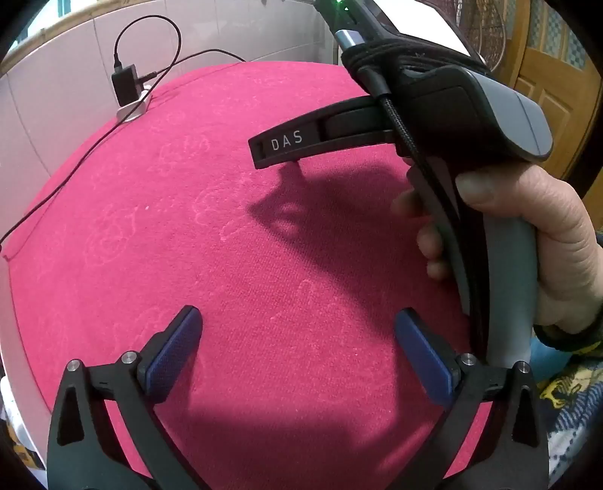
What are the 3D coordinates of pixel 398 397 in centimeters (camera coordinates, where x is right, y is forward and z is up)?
(5.0, 9.0, -7.4)

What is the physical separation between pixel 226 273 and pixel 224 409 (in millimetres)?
75

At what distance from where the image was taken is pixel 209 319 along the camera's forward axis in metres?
0.113

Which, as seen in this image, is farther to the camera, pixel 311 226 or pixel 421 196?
pixel 311 226

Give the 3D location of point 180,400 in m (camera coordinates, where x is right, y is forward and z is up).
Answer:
(-0.059, 0.087, -0.078)

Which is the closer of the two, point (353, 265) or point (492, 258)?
point (492, 258)

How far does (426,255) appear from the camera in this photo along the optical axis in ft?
0.365

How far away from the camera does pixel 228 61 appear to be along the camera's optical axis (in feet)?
1.788

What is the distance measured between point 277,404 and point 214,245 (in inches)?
3.87

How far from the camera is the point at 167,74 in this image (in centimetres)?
37.2

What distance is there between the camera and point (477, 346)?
0.288 feet

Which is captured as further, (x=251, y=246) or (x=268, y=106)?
(x=268, y=106)

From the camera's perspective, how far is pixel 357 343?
4.21 inches

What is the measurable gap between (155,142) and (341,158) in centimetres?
21.2

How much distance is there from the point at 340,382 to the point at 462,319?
0.270 ft

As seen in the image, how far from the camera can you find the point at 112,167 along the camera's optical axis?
0.647 feet

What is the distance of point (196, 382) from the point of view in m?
0.094

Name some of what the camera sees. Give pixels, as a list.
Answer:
- wooden door [546, 75]
